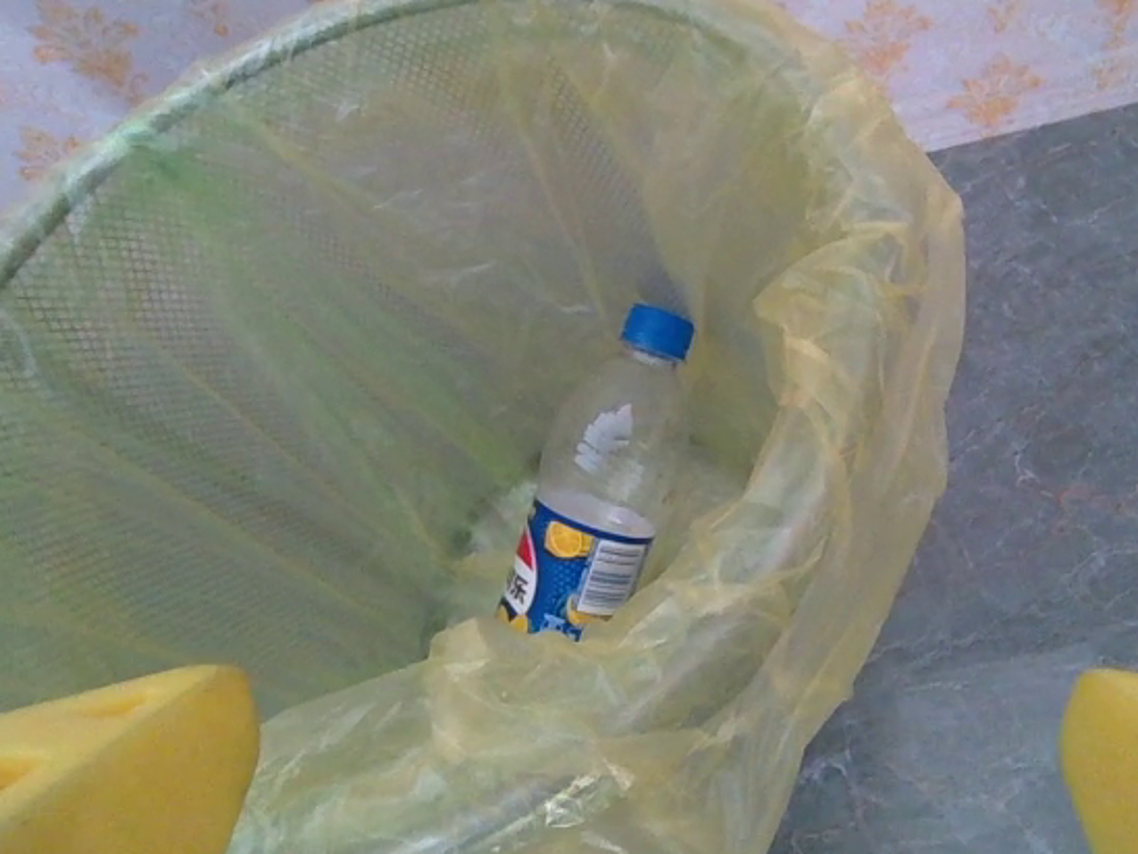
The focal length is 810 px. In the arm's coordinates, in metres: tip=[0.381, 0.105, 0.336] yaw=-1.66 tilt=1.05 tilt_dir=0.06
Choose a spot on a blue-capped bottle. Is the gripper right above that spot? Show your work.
Blue-capped bottle: pixel (613, 449)
Going straight down, the gripper lands at: (724, 763)
Gap right in the picture ≈ -0.070 m
Gap up in the picture ≈ 0.149 m
Picture right, in the arm's axes = (cos(yaw), sin(yaw)) = (cos(-1.66), sin(-1.66)) = (-0.089, -0.996)
Picture up, in the arm's axes = (-sin(yaw), cos(yaw)) = (0.996, -0.089)
Move = gap right · picture right + gap up · picture up = -0.070 · (-0.089, -0.996) + 0.149 · (0.996, -0.089) = (0.155, 0.056) m
Target = tip + move = (0.381, 0.105) + (0.155, 0.056) = (0.536, 0.161) m
Distance to move = √(0.155² + 0.056²) = 0.165 m
Lined up (within 0.02 m)? 0.165 ≥ 0.02, so no
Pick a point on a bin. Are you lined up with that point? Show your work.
Bin: pixel (295, 318)
Going straight down, the gripper lands at: (724, 763)
Gap right in the picture ≈ -0.180 m
Gap up in the picture ≈ 0.183 m
Picture right, in the arm's axes = (cos(yaw), sin(yaw)) = (cos(-1.66), sin(-1.66)) = (-0.089, -0.996)
Picture up, in the arm's axes = (-sin(yaw), cos(yaw)) = (0.996, -0.089)
Move = gap right · picture right + gap up · picture up = -0.180 · (-0.089, -0.996) + 0.183 · (0.996, -0.089) = (0.198, 0.163) m
Target = tip + move = (0.381, 0.105) + (0.198, 0.163) = (0.579, 0.268) m
Distance to move = √(0.198² + 0.163²) = 0.256 m
Lined up (within 0.02 m)? 0.256 ≥ 0.02, so no
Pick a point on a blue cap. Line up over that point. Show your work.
Blue cap: pixel (659, 333)
Going straight down, the gripper lands at: (724, 763)
Gap right in the picture ≈ -0.044 m
Gap up in the picture ≈ 0.192 m
Picture right, in the arm's axes = (cos(yaw), sin(yaw)) = (cos(-1.66), sin(-1.66)) = (-0.089, -0.996)
Picture up, in the arm's axes = (-sin(yaw), cos(yaw)) = (0.996, -0.089)
Move = gap right · picture right + gap up · picture up = -0.044 · (-0.089, -0.996) + 0.192 · (0.996, -0.089) = (0.195, 0.027) m
Target = tip + move = (0.381, 0.105) + (0.195, 0.027) = (0.576, 0.132) m
Distance to move = √(0.195² + 0.027²) = 0.197 m
Lined up before moving (within 0.02 m)? 0.197 ≥ 0.02, so no
